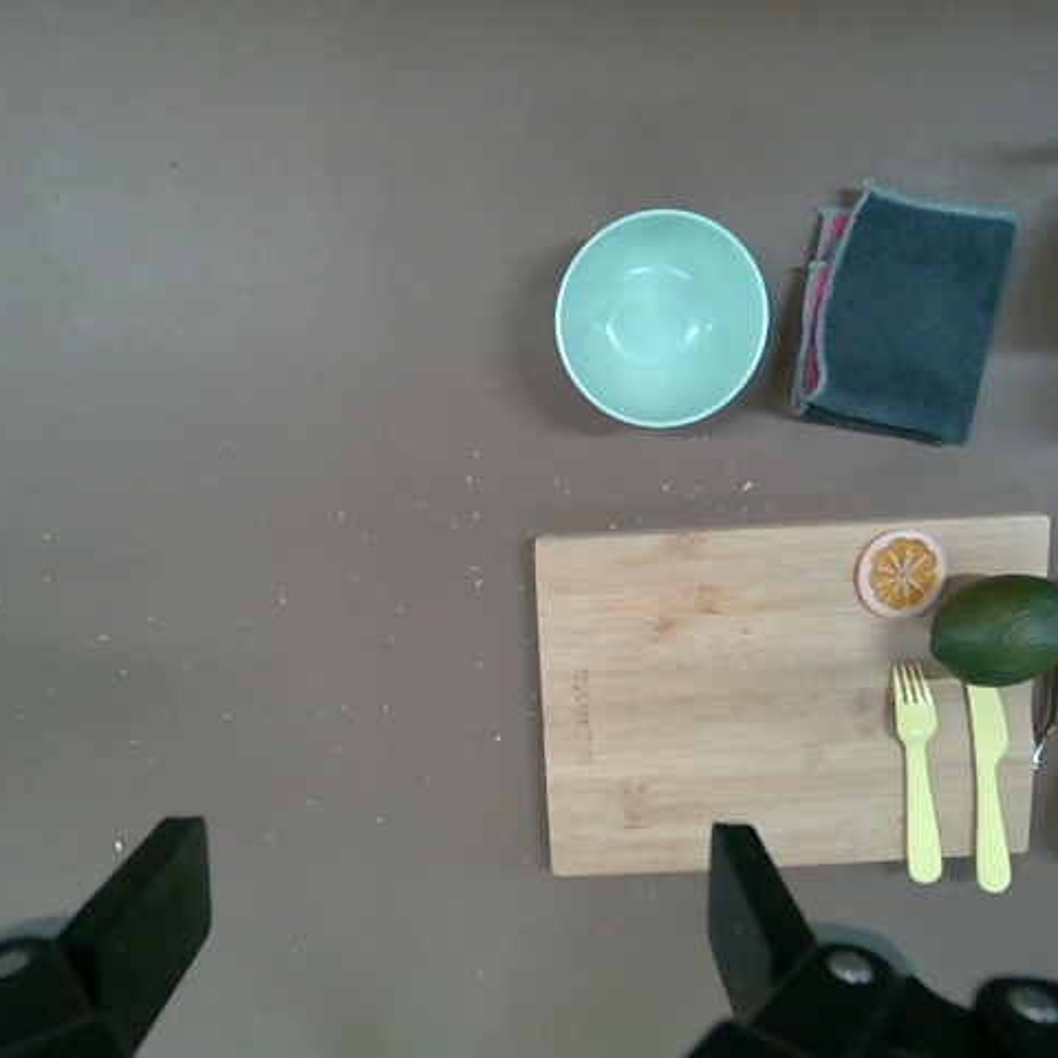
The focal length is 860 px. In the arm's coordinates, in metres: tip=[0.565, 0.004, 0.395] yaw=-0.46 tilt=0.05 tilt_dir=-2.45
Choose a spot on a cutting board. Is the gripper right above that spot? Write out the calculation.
Cutting board: pixel (717, 662)
Going straight down, the gripper lands at: (513, 525)
Gap right in the image ≈ 0.132 m
Gap up in the image ≈ -0.091 m
Image right, in the arm's axes = (cos(yaw), sin(yaw)) = (cos(-0.46), sin(-0.46)) = (0.896, -0.444)
Image up, in the arm's axes = (-sin(yaw), cos(yaw)) = (0.444, 0.896)
Move = gap right * image right + gap up * image up = 0.132 * (0.896, -0.444) + (-0.091) * (0.444, 0.896) = (0.078, -0.140) m
Target = tip + move = (0.565, 0.004) + (0.078, -0.140) = (0.643, -0.136) m
Length of the move = sqrt(0.078^2 + (-0.140)^2) = 0.160 m
Lined up (within 0.02 m)? 0.160 >= 0.02, so no
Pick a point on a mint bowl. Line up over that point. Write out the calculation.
Mint bowl: pixel (662, 296)
Going straight down, the gripper lands at: (513, 525)
Gap right in the image ≈ 0.093 m
Gap up in the image ≈ 0.142 m
Image right, in the arm's axes = (cos(yaw), sin(yaw)) = (cos(-0.46), sin(-0.46)) = (0.896, -0.444)
Image up, in the arm's axes = (-sin(yaw), cos(yaw)) = (0.444, 0.896)
Move = gap right * image right + gap up * image up = 0.093 * (0.896, -0.444) + 0.142 * (0.444, 0.896) = (0.146, 0.086) m
Target = tip + move = (0.565, 0.004) + (0.146, 0.086) = (0.711, 0.090) m
Length of the move = sqrt(0.146^2 + 0.086^2) = 0.169 m
Lined up already (within 0.02 m)? 0.169 >= 0.02, so no
